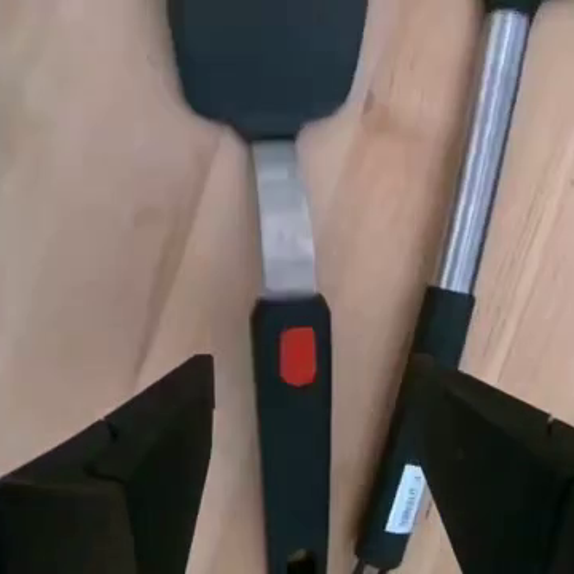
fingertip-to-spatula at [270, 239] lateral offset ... 0.9 cm left
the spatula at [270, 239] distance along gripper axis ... 8.5 cm
